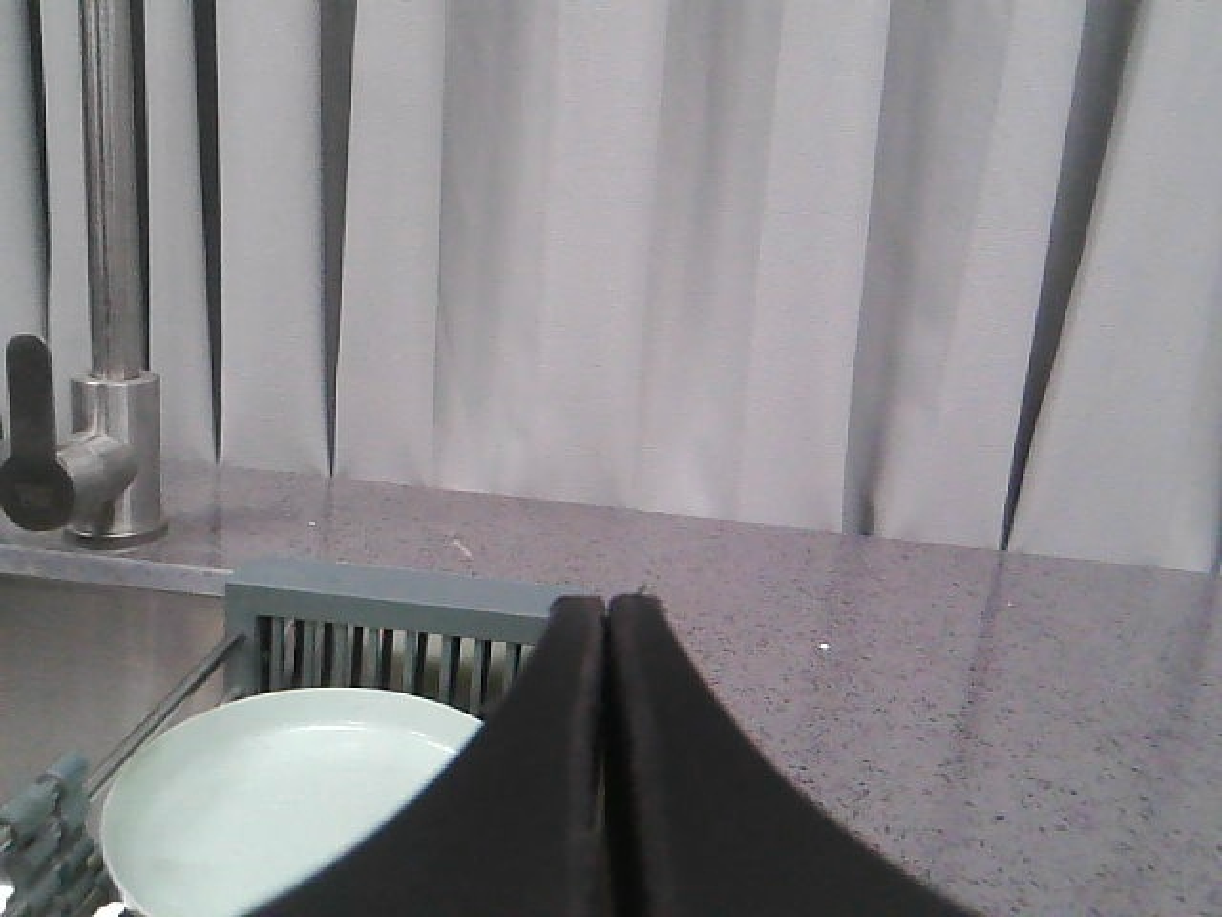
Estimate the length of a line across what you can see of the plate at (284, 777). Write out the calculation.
True size ≈ 14.2 cm
Edges: (112, 876), (422, 699)
Size in the image = √((422 − 112)² + (876 − 699)²) = 357 px
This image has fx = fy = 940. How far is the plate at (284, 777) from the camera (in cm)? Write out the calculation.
Depth = focal length × true size / size in the image = 940 × 14.2 / 357 = 37.4 cm
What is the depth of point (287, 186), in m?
0.628
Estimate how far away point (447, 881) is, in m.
0.060
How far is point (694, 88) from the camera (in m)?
0.625
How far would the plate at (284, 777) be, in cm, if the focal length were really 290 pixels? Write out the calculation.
Depth = focal length × true size / size in the image = 290 × 14.2 / 357 = 11.5 cm
